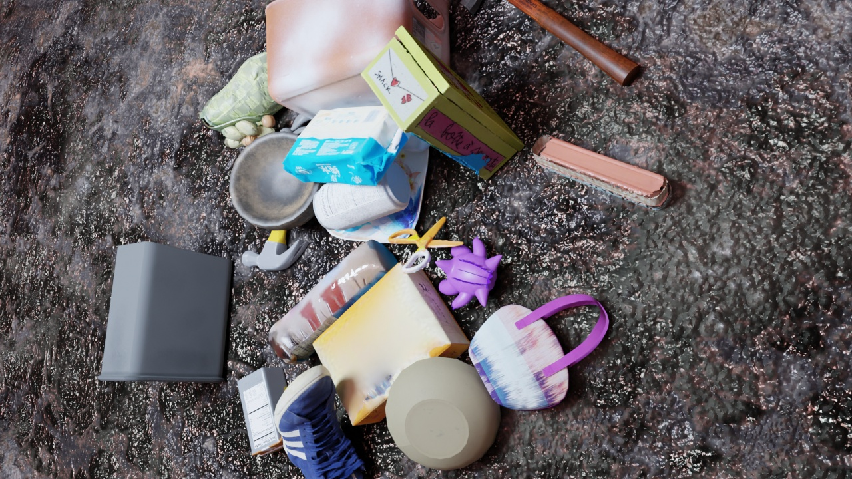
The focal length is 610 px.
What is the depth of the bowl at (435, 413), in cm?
78.3
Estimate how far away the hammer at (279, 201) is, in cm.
106.9
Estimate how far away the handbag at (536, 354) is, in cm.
76.3
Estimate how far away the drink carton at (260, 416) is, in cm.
98.7
